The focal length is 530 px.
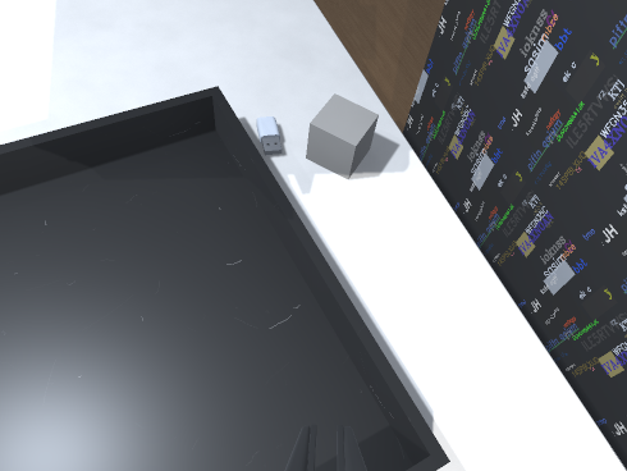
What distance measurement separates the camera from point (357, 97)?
1.377 feet

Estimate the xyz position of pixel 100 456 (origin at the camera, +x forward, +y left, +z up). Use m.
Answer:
(0.261, 0.103, -0.108)

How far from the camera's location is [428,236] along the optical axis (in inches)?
13.94

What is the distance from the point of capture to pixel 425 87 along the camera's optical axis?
0.852m

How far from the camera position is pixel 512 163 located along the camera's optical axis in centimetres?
71.0

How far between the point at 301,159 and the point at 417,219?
92mm

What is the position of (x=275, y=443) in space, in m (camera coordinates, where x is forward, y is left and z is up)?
(0.271, 0.019, -0.107)

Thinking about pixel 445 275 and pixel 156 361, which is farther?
pixel 445 275

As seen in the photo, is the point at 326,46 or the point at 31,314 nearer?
the point at 31,314

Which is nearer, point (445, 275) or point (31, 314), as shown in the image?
point (31, 314)

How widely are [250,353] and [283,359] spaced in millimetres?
19

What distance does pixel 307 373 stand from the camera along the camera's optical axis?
293 millimetres

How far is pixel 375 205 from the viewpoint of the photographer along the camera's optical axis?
364 mm

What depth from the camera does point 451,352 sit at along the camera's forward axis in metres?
0.310

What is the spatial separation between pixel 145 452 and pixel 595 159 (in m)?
0.542

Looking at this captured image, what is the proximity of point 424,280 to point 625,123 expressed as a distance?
34.9cm

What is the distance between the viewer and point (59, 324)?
0.296 meters
